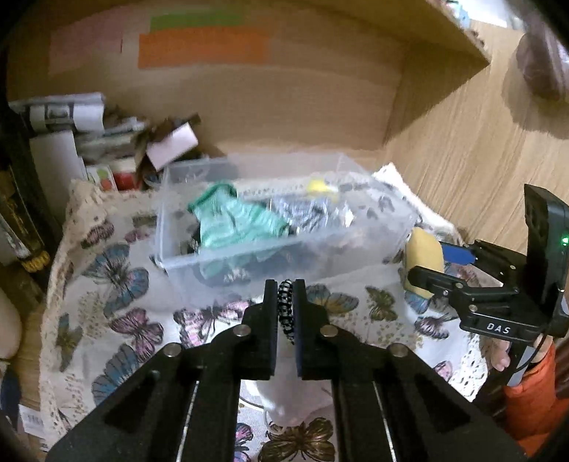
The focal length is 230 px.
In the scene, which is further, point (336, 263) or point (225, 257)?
point (336, 263)

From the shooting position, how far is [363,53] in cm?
33.1

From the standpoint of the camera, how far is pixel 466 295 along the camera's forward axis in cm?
12.4

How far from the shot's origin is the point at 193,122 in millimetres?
303

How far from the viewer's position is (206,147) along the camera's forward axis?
0.363 meters

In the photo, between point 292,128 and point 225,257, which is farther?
point 292,128

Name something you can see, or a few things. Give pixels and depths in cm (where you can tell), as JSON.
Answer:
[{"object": "black-and-white scrunchie", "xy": [285, 310]}, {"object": "butterfly-print cloth", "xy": [113, 323], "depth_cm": 15.0}]

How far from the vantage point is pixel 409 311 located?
0.207 metres

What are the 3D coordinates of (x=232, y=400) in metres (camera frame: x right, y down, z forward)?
(-0.014, 0.046, 0.047)

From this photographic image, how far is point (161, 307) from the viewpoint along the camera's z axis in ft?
0.576

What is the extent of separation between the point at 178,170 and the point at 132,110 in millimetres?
161

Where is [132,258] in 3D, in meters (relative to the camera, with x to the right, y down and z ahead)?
(-0.167, 0.030, 0.208)

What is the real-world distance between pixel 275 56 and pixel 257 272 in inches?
13.59

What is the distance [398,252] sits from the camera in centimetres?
28.0

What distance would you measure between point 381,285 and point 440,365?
11.4cm

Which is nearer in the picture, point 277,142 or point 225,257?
point 225,257

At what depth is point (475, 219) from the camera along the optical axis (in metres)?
0.316

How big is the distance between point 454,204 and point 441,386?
436 mm
